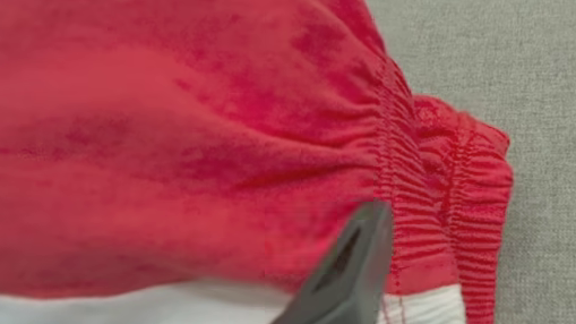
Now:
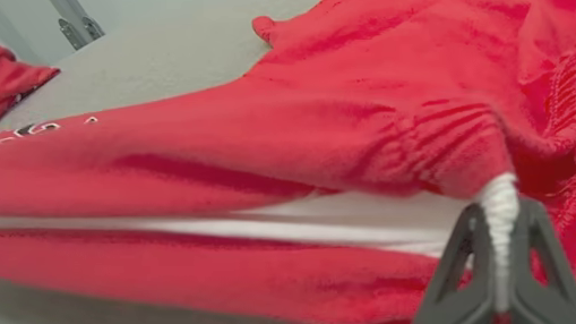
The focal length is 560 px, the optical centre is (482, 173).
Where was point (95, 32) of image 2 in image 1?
out of view
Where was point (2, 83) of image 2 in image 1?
out of view
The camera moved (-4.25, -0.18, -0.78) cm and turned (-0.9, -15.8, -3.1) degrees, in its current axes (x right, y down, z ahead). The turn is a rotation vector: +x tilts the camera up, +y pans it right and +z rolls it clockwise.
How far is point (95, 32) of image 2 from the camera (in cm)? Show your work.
In image 1: out of view, so can't triangulate
Depth by eye ≈ 110.6 cm
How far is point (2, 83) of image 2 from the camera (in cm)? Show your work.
In image 1: out of view, so can't triangulate
Depth by eye ≈ 43.8 cm
